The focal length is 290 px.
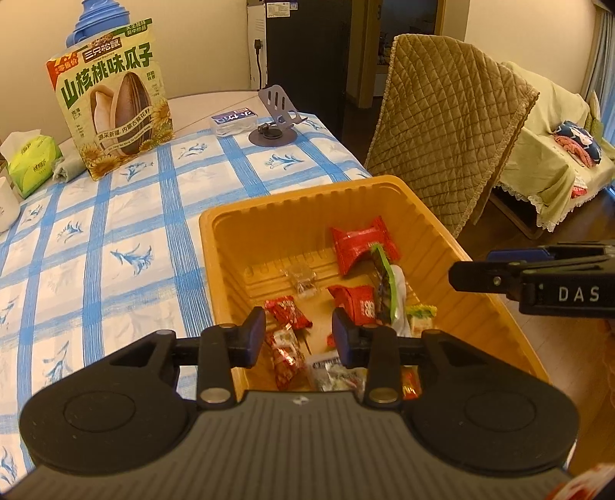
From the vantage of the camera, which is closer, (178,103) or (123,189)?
(123,189)

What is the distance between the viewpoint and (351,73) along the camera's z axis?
7.802 ft

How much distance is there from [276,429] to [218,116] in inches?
21.71

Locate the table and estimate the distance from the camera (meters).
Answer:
[115, 239], 0.322 meters

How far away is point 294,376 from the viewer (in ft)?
0.693

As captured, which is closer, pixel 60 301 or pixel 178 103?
pixel 60 301

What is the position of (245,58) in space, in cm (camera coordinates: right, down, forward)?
(-22.6, -76.4, 99.4)

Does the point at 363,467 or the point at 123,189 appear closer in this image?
the point at 363,467

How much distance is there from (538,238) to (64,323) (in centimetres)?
208.4

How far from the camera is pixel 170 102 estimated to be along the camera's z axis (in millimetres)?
656

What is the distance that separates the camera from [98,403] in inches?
1.85

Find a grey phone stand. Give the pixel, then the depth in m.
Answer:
(275, 115), 0.439 m

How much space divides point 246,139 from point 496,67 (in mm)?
584

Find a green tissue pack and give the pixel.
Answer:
(33, 162)

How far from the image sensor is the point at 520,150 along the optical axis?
4.082 feet

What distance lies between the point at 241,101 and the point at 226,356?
67.9cm

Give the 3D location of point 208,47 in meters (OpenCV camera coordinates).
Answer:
(-0.360, -0.773, 0.899)

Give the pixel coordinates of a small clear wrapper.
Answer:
(302, 279)

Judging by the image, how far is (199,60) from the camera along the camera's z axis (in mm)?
924

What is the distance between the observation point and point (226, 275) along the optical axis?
22.1 cm

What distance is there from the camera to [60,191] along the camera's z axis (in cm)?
40.0
